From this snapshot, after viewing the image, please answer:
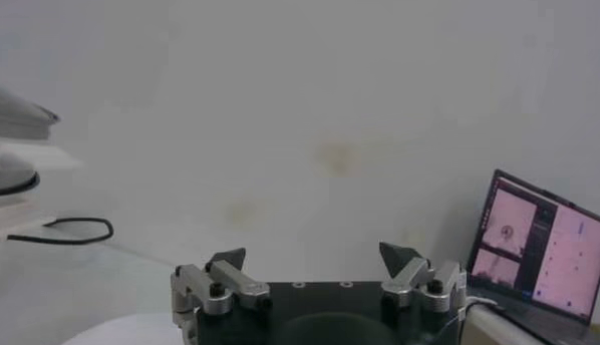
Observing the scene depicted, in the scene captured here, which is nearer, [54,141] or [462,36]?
[54,141]

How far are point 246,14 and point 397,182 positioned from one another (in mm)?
484

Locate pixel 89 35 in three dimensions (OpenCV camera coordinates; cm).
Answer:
(-38.9, -25.3, 61.2)

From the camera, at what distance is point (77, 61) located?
23.90 inches

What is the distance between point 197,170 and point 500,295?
68.2cm

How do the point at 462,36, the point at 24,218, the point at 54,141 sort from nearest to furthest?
1. the point at 24,218
2. the point at 54,141
3. the point at 462,36

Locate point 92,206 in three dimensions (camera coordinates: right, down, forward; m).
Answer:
(-0.397, 0.065, 0.634)

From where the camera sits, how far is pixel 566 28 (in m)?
0.812

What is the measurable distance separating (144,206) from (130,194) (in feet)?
0.115

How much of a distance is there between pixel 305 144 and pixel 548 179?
2.076ft

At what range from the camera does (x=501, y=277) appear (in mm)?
699

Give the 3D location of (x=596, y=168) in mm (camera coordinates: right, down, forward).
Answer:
(771, -9, 856)

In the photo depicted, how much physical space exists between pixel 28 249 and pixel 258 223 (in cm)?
38.6

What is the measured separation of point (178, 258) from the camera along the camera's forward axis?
67.5 centimetres

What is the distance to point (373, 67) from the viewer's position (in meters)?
0.730

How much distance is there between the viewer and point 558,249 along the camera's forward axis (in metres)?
0.738

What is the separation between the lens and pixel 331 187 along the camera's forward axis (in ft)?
2.393

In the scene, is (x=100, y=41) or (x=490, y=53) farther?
(x=490, y=53)

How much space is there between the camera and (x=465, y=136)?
78.3cm

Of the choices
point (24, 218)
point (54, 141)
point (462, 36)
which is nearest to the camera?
point (24, 218)

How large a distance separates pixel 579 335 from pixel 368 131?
0.542 meters

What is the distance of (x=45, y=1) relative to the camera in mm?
595
